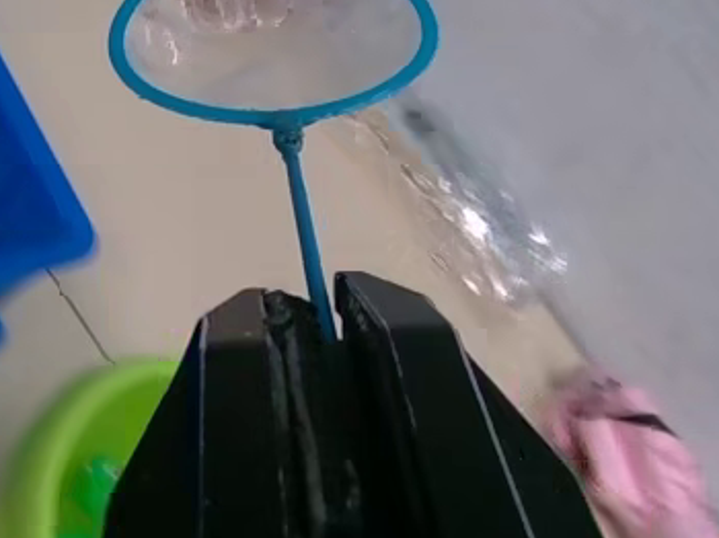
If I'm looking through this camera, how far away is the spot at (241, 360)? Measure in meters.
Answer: 0.071 meters
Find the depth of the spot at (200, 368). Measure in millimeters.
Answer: 70 millimeters
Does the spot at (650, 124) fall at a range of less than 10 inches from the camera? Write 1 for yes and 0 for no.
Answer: 0
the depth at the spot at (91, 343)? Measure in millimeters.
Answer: 318 millimeters
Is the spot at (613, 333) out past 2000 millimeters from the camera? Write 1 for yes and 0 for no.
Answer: 0
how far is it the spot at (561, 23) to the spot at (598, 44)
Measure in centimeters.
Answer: 3.4 centimeters
